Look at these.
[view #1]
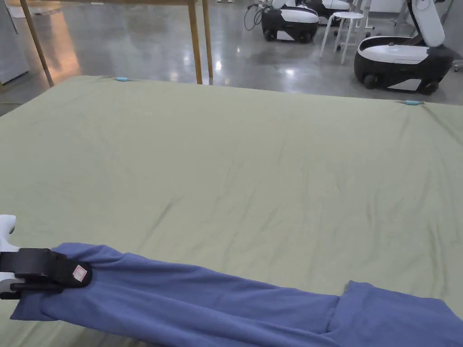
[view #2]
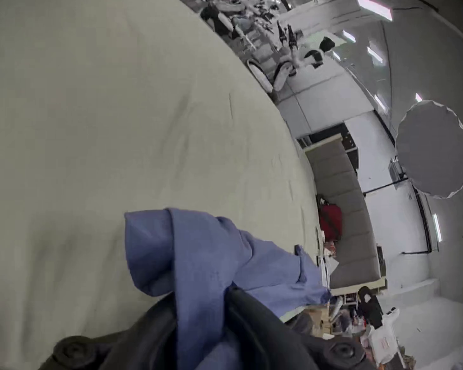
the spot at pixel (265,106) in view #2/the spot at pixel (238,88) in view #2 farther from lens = spot at pixel (265,106) in view #2
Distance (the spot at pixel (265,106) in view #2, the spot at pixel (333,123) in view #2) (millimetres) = 2431
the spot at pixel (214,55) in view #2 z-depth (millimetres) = 518
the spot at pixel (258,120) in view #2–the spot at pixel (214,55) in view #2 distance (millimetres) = 274
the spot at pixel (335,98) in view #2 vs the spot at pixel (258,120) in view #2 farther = spot at pixel (335,98) in view #2
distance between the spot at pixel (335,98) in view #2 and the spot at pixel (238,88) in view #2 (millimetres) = 3045
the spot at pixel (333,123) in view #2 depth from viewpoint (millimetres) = 2620
